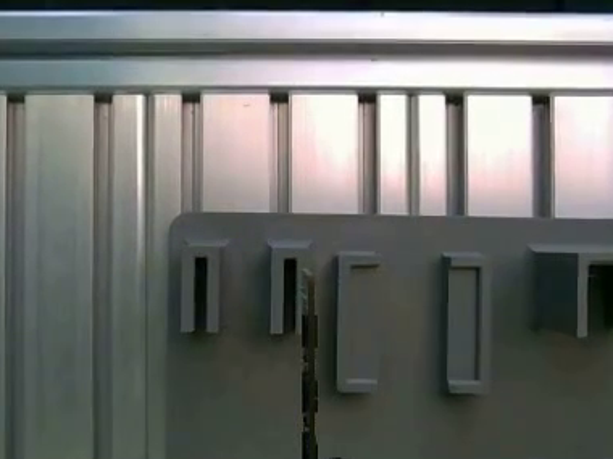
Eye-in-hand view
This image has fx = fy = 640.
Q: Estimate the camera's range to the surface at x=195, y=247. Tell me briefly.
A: About 25.5 cm from the camera.
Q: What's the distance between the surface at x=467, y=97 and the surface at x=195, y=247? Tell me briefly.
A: Best guess: 14.0 cm.
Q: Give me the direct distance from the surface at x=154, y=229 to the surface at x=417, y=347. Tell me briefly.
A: About 12.7 cm.
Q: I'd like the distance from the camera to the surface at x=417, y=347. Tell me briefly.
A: Roughly 28.2 cm from the viewpoint.
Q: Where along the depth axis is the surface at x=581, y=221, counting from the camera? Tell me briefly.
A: 29.2 cm or so.
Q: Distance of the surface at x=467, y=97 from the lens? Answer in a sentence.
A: The surface at x=467, y=97 sits about 29.4 cm away.
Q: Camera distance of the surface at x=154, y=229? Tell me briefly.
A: Somewhere near 28.2 cm.
